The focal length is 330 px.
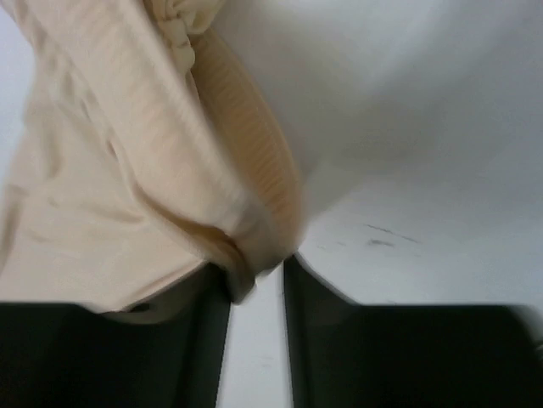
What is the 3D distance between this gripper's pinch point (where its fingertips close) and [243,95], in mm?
76

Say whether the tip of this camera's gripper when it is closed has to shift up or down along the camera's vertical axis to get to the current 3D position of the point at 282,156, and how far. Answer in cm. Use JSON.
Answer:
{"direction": "up", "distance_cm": 4.4}

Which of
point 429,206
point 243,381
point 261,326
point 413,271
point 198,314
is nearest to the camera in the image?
point 198,314

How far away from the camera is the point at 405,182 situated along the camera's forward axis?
0.180 meters

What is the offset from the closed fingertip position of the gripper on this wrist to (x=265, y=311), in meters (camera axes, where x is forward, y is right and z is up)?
(0.130, 0.001, -0.069)

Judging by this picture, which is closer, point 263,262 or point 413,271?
point 263,262

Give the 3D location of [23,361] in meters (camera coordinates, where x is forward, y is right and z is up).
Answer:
(0.030, -0.023, -0.014)

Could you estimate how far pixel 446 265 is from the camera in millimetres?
204

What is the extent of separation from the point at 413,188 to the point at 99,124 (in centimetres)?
18.3

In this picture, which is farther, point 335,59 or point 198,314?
point 335,59

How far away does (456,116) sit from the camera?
154mm

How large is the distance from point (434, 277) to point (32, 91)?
280 millimetres

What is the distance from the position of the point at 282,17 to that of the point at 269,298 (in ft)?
0.652

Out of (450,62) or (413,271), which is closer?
(450,62)

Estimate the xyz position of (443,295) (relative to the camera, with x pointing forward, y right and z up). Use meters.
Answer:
(0.218, 0.114, -0.057)

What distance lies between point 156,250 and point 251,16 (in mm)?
173

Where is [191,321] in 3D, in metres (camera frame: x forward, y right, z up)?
(0.069, -0.017, -0.023)

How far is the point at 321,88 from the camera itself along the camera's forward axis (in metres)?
0.163

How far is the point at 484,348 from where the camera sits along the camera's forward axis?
31mm

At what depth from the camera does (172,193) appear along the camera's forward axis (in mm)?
161

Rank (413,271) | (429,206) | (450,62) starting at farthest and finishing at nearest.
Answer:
(413,271) > (429,206) > (450,62)

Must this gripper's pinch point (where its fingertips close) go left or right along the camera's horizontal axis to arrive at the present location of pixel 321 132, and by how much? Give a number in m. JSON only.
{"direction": "right", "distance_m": 0.033}

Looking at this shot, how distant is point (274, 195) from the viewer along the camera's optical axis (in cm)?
16.7

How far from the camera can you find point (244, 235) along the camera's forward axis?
0.143 metres

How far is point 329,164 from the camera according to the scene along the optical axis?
186 mm

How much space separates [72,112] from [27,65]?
0.037 metres

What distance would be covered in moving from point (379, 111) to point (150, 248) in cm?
18.7
